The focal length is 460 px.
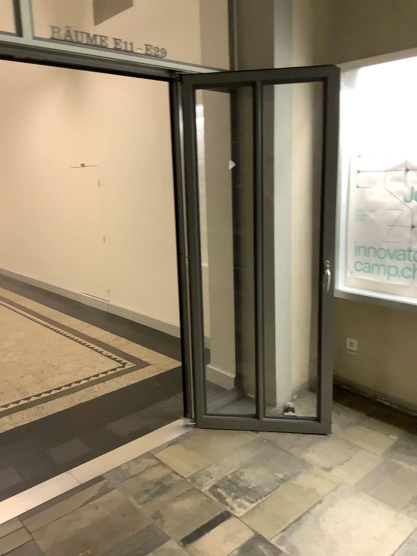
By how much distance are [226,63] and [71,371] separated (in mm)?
2681

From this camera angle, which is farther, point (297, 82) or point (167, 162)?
point (167, 162)

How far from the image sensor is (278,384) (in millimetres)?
3141

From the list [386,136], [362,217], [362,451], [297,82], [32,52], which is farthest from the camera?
[362,217]

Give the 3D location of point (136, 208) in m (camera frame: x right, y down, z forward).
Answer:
(-0.74, -0.67, 4.87)

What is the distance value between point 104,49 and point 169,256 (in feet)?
8.66

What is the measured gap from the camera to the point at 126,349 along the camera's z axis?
14.3 feet

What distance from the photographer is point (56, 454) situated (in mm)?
2689

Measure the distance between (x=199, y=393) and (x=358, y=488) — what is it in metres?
1.13

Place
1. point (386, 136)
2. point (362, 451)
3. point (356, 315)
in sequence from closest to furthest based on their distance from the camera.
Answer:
point (362, 451), point (386, 136), point (356, 315)

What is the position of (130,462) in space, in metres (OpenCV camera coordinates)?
(-0.43, 1.07, 2.58)

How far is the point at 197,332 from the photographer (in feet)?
10.2

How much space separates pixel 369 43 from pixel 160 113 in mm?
2173

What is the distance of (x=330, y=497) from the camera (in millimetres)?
2277

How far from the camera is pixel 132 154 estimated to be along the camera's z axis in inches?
187

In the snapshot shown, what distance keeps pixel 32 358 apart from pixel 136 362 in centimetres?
97

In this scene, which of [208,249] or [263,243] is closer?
[263,243]

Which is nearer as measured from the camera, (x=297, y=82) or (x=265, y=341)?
(x=297, y=82)

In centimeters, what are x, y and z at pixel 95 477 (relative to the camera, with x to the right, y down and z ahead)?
(-59, 109, 245)

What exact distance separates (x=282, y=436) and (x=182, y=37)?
337cm

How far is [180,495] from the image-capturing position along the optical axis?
2307 millimetres

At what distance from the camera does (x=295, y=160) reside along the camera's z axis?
110 inches

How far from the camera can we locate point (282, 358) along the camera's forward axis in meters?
3.11
